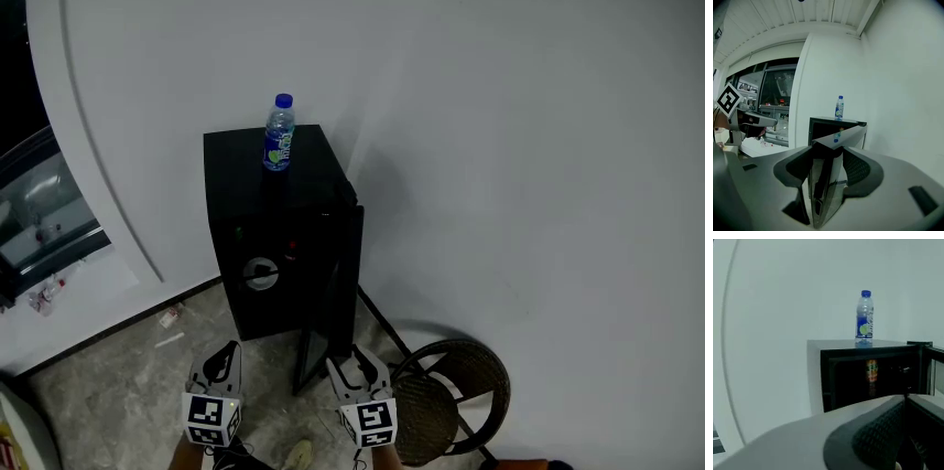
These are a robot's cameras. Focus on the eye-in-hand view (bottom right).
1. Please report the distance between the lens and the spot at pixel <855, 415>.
9.0 centimeters.
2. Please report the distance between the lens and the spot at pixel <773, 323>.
64.4 centimeters.
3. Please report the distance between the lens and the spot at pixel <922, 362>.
43.8 centimeters.
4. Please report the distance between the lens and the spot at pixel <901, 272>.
77.1 centimeters.
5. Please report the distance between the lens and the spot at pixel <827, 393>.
38.3 centimeters.
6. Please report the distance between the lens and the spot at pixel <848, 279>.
75.0 centimeters.
